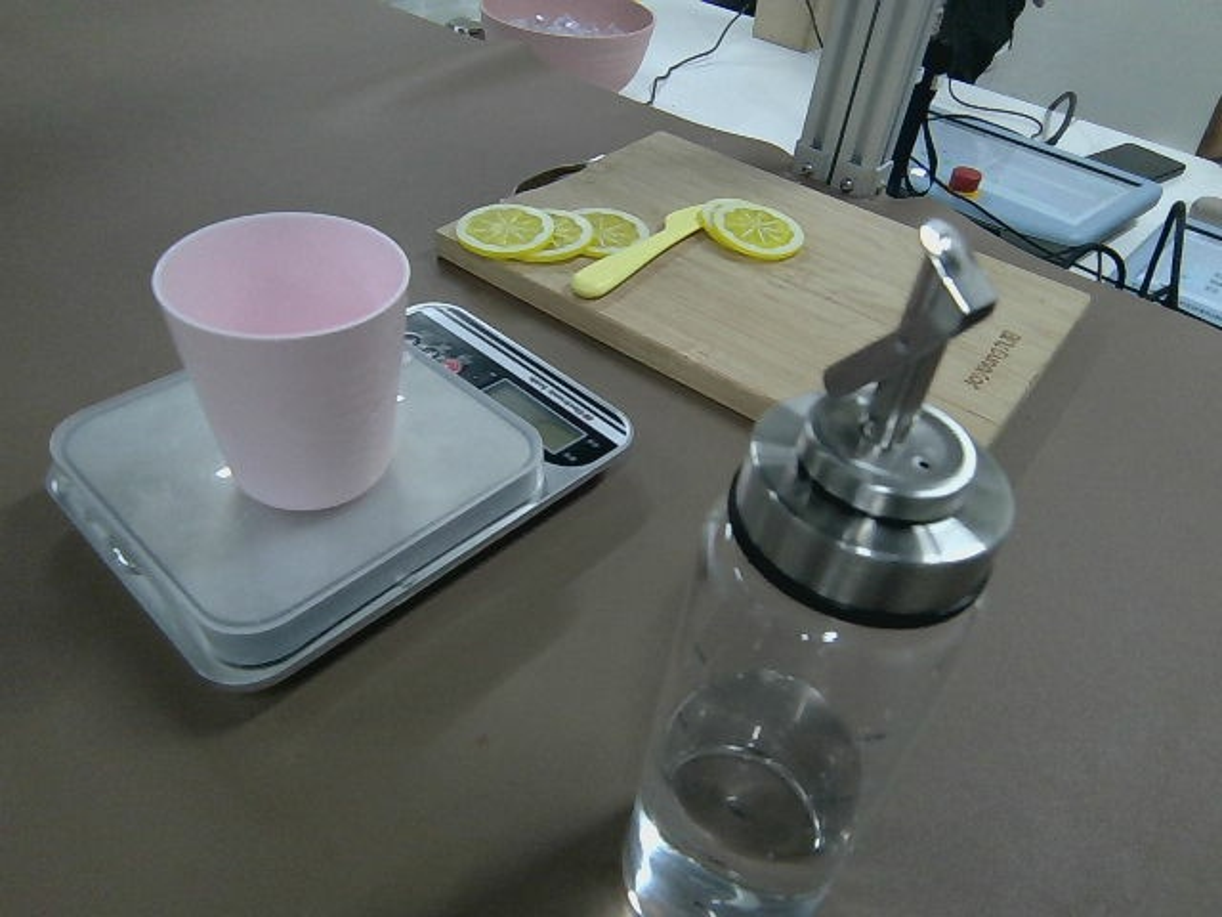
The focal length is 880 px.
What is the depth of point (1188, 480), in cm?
44.1
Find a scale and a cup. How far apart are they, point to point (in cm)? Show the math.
Scale: at (252, 587), depth ~ 29.1 cm
Cup: at (281, 304), depth ~ 31.7 cm
Offset in the image plane ~ 9.8 cm
Depth offset = 31.7 - 29.1 = 2.6 cm
Total distance = sqrt(offset in the image plane**2 + depth offset**2) = sqrt(9.8**2 + 2.6**2) = 10.1 cm
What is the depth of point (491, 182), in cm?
61.9
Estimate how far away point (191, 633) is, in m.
0.291
